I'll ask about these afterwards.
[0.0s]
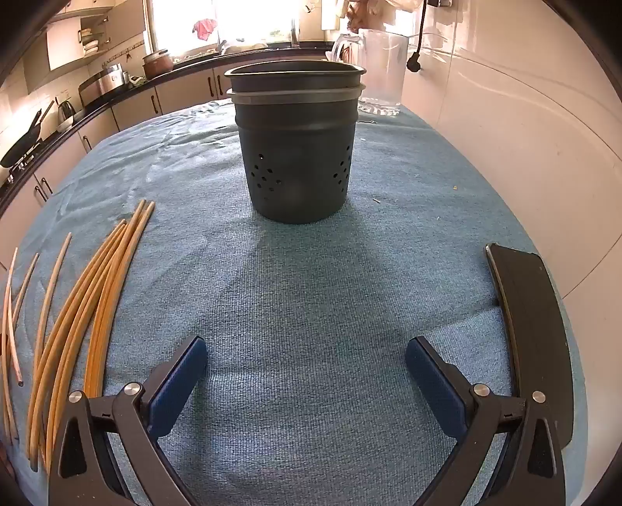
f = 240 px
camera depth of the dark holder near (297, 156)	5 in
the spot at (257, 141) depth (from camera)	4 in
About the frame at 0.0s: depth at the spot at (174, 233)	6 in
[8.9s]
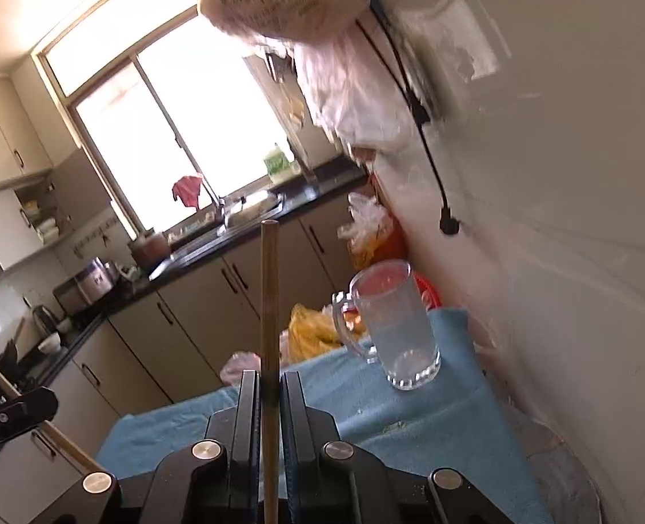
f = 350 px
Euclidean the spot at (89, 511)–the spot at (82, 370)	62 in
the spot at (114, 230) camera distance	75 in
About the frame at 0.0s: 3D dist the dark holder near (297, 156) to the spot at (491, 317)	6 in
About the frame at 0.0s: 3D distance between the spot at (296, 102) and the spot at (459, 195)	7 in
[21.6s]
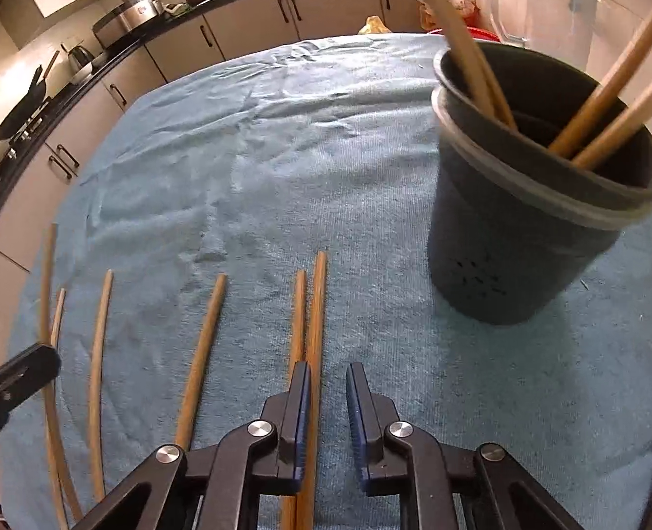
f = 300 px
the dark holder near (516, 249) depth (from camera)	3 in
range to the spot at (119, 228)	9 in
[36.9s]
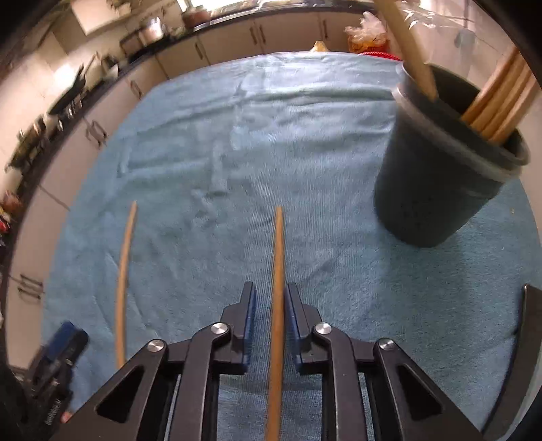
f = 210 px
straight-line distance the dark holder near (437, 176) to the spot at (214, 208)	6 in
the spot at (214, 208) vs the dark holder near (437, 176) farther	the spot at (214, 208)
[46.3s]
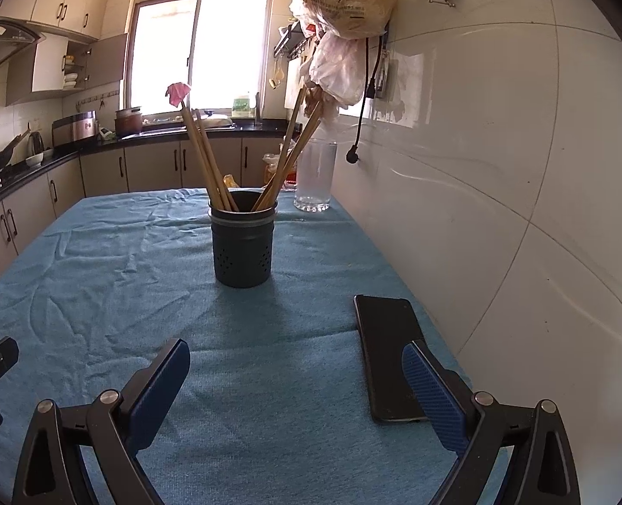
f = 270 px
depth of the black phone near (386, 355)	9 in
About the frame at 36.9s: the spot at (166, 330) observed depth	5 in
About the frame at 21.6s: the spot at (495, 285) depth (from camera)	4 in
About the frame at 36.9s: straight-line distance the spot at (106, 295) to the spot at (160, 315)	3 in
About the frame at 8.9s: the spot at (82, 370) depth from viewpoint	48 in
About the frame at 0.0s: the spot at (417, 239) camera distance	6 in
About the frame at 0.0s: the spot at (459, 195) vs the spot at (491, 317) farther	the spot at (459, 195)
